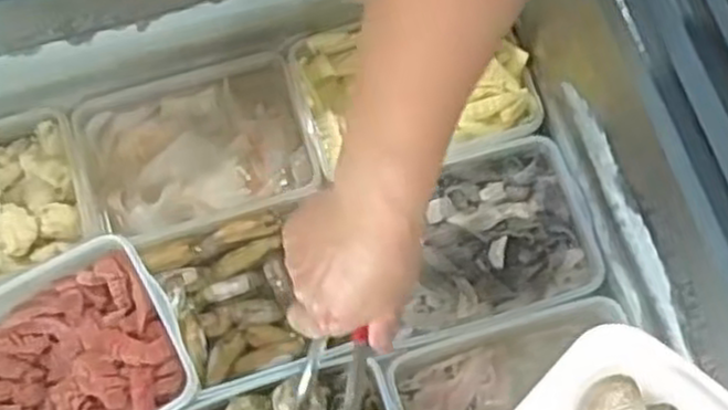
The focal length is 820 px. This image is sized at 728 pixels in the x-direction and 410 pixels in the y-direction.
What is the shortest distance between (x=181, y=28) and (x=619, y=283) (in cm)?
36.3

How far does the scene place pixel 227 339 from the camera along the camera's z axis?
0.594 m

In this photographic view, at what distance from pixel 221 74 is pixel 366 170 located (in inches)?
10.70

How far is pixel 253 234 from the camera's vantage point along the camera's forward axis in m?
0.608

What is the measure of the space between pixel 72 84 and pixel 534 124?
350mm

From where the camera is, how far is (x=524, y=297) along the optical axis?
60.9 cm

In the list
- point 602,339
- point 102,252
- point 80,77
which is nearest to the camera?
point 602,339

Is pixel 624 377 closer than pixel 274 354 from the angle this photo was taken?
Yes

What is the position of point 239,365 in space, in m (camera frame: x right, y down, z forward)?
(-0.091, 0.116, 0.587)

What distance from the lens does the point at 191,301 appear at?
0.601 meters

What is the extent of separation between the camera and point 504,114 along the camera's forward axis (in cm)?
63.6

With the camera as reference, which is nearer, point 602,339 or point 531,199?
point 602,339

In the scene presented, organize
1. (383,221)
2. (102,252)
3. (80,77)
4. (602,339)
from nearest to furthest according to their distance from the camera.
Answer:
1. (602,339)
2. (383,221)
3. (102,252)
4. (80,77)

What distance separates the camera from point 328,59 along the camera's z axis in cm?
65.0

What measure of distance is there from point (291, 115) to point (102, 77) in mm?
147

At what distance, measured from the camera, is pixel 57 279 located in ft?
1.761

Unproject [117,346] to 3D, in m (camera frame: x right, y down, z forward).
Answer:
(-0.164, 0.094, 0.535)

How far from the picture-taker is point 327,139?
2.092 ft

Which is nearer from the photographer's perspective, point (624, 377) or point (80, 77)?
point (624, 377)

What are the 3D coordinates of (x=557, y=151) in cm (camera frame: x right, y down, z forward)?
(14.6, -4.0, 62.8)

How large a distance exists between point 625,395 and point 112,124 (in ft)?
1.474

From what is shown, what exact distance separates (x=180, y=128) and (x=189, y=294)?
0.450 ft

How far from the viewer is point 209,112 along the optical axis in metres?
0.676
